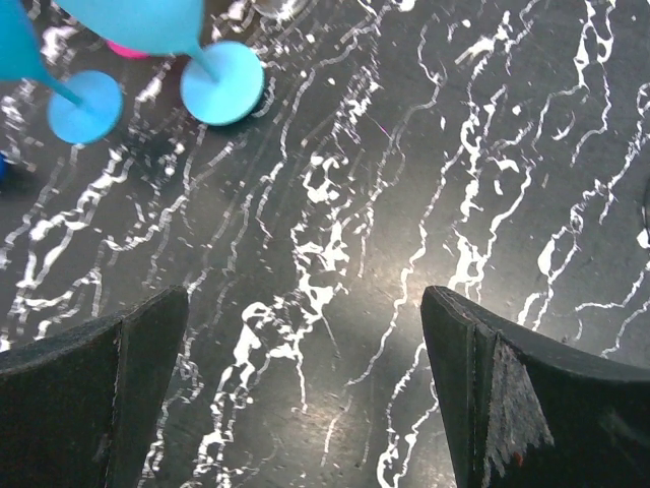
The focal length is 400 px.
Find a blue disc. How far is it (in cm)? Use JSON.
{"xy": [221, 102], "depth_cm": 34.5}
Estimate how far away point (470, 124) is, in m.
0.32
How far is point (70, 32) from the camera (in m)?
0.39
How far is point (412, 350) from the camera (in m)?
0.30
